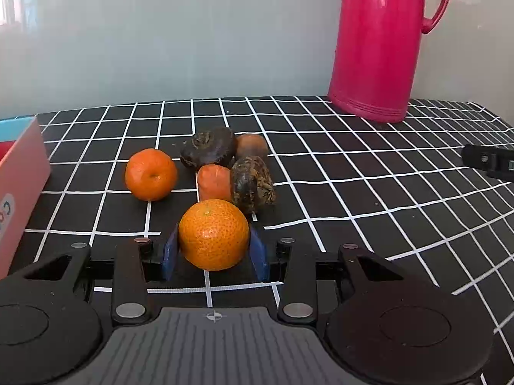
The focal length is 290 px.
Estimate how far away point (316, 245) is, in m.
0.178
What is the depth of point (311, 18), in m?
0.382
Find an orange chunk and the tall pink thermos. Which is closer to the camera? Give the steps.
Orange chunk: pixel (213, 182), depth ≈ 19.7 cm
Tall pink thermos: pixel (386, 10), depth ≈ 28.3 cm
Compare the depths: 19.7 < 28.3
Closer: orange chunk
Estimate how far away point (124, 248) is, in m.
0.092
